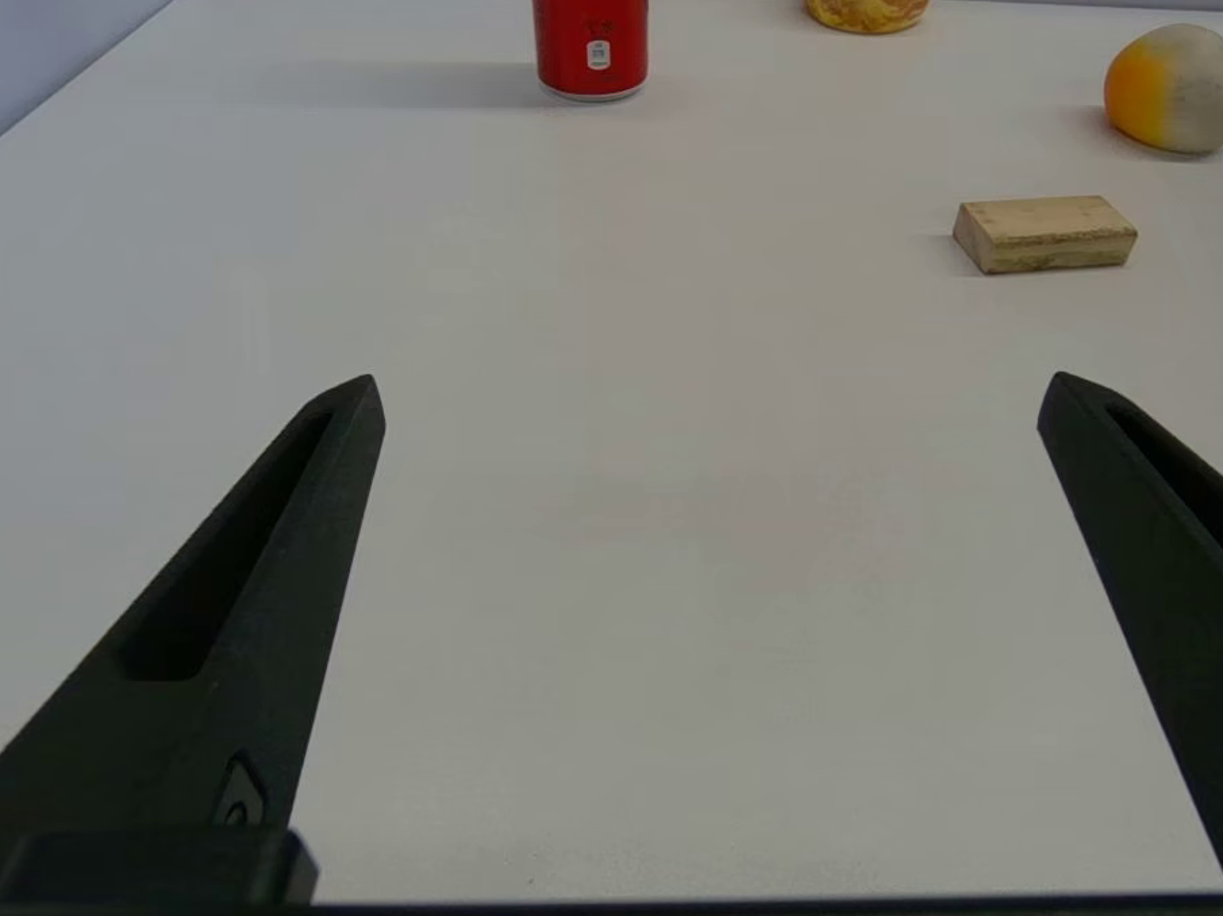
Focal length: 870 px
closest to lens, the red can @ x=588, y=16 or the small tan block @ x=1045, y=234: the small tan block
